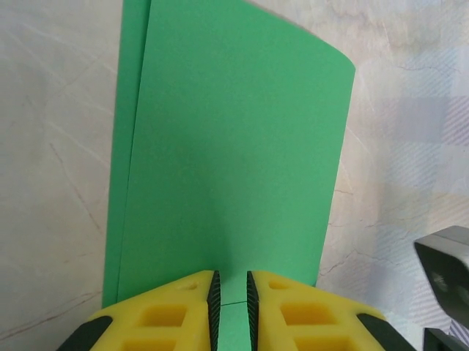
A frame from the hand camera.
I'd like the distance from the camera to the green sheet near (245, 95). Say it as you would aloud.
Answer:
four inches
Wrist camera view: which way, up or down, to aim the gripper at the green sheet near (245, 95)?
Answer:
up
